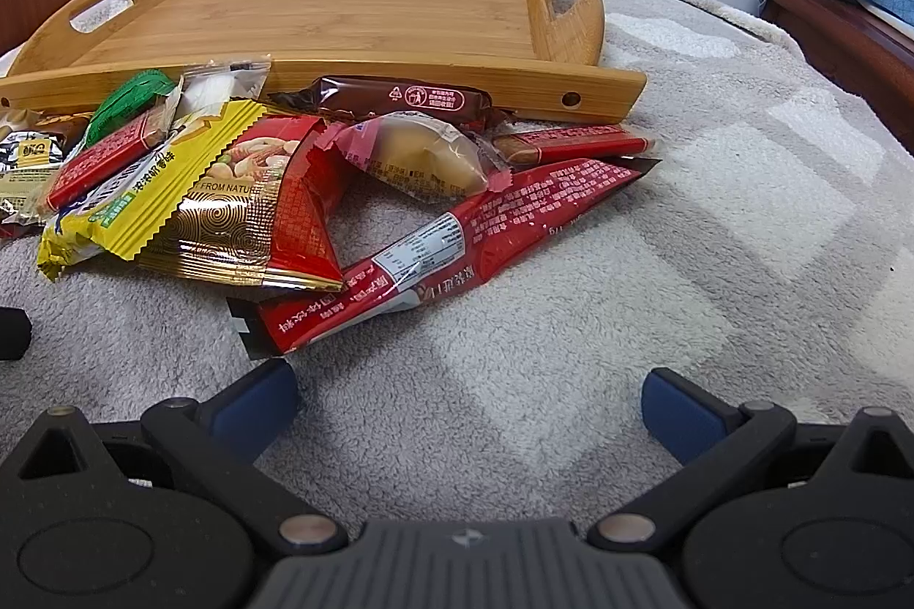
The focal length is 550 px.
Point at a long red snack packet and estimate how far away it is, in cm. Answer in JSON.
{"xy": [457, 252], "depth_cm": 16.8}
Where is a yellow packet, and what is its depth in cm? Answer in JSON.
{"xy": [128, 208], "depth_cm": 13.7}
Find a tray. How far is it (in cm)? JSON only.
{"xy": [477, 20], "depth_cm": 31.8}
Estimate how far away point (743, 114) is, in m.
0.275
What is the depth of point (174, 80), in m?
0.222
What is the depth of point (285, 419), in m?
0.123
